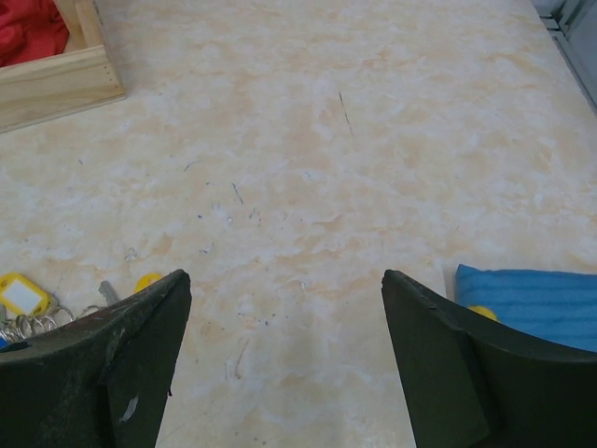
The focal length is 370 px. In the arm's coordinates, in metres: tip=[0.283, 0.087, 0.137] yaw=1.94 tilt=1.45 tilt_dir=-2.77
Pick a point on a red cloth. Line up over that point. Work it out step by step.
Red cloth: at (34, 33)
Where the gripper would land: (289, 355)
Offset right in the image ≈ -0.270 m
Offset up in the image ≈ 0.313 m
Image right, in the arm's axes = (cos(yaw), sin(yaw)) = (cos(1.94), sin(1.94)) = (-0.361, 0.933)
Image up, in the arm's axes = (-sin(yaw), cos(yaw)) = (-0.933, -0.361)
Move = offset right × image right + offset up × image up = -0.270 × (-0.361, 0.933) + 0.313 × (-0.933, -0.361) = (-0.195, -0.365) m
Target = tip + move = (0.283, 0.087) + (-0.195, -0.365) = (0.088, -0.278) m
Length of the move = √((-0.195)² + (-0.365)²) = 0.414 m
Lined up before moving (within 0.02 m)? 0.414 ≥ 0.02, so no
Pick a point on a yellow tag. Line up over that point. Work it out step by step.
Yellow tag: at (21, 296)
Where the gripper would land: (289, 355)
Offset right in the image ≈ -0.199 m
Offset up in the image ≈ 0.040 m
Image right, in the arm's axes = (cos(yaw), sin(yaw)) = (cos(1.94), sin(1.94)) = (-0.361, 0.933)
Image up, in the arm's axes = (-sin(yaw), cos(yaw)) = (-0.933, -0.361)
Move = offset right × image right + offset up × image up = -0.199 × (-0.361, 0.933) + 0.040 × (-0.933, -0.361) = (0.035, -0.200) m
Target = tip + move = (0.283, 0.087) + (0.035, -0.200) = (0.318, -0.113) m
Length of the move = √(0.035² + (-0.200)²) = 0.203 m
Lined up before moving (within 0.02 m)? 0.203 ≥ 0.02, so no
